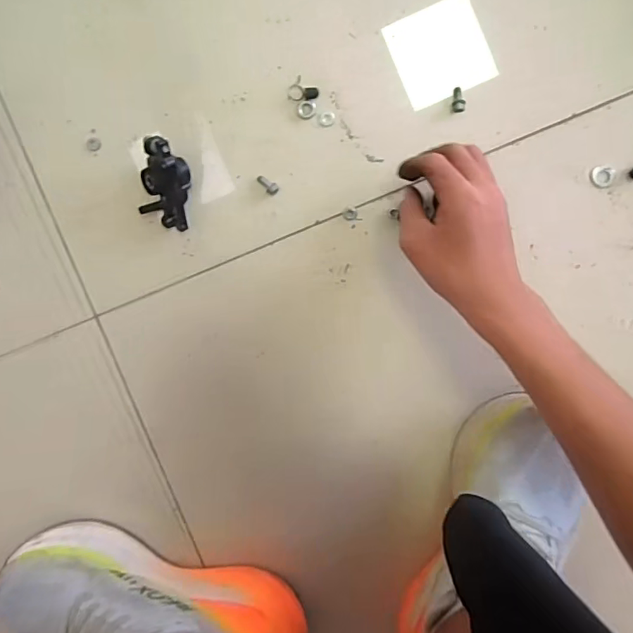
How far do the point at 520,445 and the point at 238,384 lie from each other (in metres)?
0.244

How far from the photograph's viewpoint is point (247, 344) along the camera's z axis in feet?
1.567

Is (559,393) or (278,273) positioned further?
(278,273)

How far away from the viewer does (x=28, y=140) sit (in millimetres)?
436

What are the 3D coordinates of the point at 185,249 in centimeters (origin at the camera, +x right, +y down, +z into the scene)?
(-12.3, -6.7, 45.7)

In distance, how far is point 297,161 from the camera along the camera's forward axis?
43.4 cm

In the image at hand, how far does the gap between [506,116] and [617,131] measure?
94mm

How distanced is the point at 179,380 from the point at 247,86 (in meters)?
0.284

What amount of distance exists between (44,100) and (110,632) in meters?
0.456

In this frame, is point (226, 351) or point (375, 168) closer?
point (375, 168)

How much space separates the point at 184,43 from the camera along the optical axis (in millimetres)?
412

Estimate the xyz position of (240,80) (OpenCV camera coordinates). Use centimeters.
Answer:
(-6.9, -21.7, 41.8)

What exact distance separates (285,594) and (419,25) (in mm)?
524

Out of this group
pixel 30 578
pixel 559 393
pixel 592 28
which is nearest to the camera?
pixel 559 393

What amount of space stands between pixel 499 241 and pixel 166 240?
28.7cm

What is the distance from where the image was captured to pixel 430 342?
0.477 metres

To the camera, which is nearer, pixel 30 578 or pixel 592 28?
pixel 592 28

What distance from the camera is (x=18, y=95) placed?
0.427 meters

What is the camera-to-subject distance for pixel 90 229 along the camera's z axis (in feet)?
1.502

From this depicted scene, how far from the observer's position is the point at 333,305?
1.542 ft

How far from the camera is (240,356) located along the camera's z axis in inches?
18.94

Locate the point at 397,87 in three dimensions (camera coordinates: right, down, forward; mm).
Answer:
(71, -205, 416)

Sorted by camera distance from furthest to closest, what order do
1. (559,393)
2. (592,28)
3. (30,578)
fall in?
1. (30,578)
2. (592,28)
3. (559,393)
